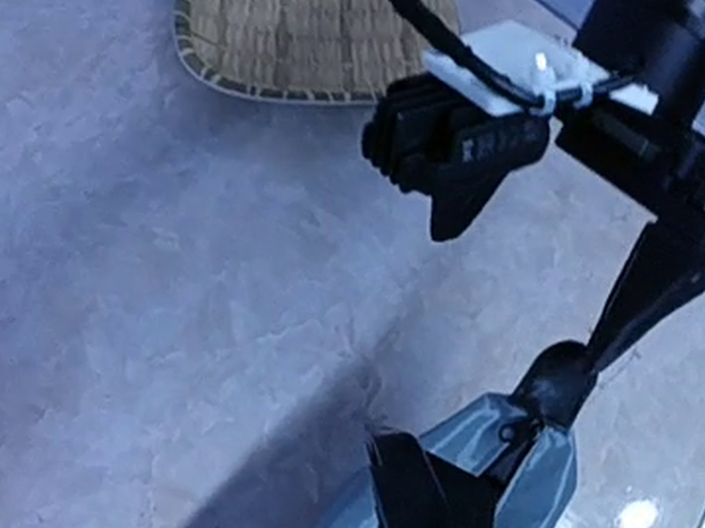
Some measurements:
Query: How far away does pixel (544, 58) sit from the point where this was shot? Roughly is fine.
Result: It's about 204 mm away.
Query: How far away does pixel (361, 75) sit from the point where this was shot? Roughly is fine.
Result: It's about 463 mm away.
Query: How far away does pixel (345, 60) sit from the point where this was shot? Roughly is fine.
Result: It's about 471 mm away.
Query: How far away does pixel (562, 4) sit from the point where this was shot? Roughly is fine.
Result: It's about 637 mm away.
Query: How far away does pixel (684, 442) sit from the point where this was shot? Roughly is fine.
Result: It's about 402 mm away.
